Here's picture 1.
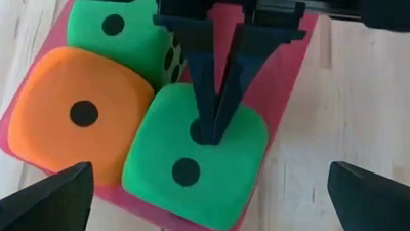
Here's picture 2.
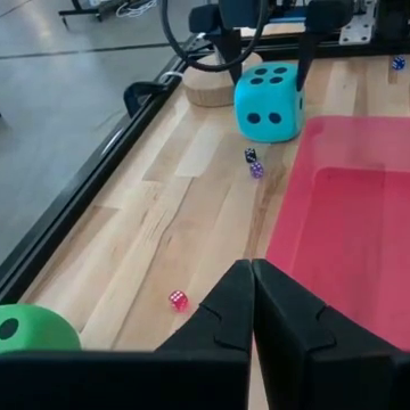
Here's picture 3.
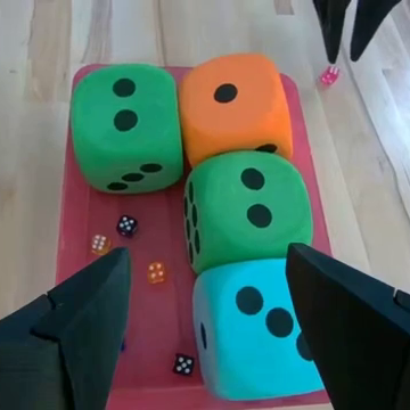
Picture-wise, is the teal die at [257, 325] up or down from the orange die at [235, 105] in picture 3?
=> Down
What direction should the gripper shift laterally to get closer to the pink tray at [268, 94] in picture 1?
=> Right
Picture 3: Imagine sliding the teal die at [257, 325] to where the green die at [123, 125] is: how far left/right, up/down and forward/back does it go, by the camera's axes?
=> 8.5 cm left / 12.6 cm up / 4.4 cm forward
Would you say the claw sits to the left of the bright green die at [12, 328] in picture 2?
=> No
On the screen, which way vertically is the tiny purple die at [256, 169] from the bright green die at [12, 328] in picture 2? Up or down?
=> Up
